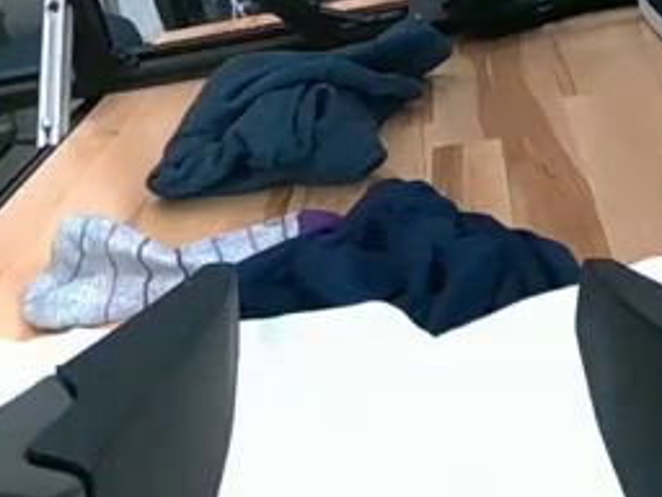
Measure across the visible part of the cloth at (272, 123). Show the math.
True span ~ 18.9 cm
Edges: (166, 146), (419, 92)
Span in the image = sqrt((419 - 166)**2 + (146 - 92)**2) = 259 px
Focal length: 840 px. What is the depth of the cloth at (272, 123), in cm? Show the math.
Distance from the camera = focal length * true span / span in the image = 840 * 18.9 / 259 = 61.3 cm
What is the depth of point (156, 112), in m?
0.72
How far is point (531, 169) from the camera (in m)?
0.49
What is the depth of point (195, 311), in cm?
8.8
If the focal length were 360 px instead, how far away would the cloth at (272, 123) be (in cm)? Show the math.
Distance from the camera = focal length * true span / span in the image = 360 * 18.9 / 259 = 26.3 cm
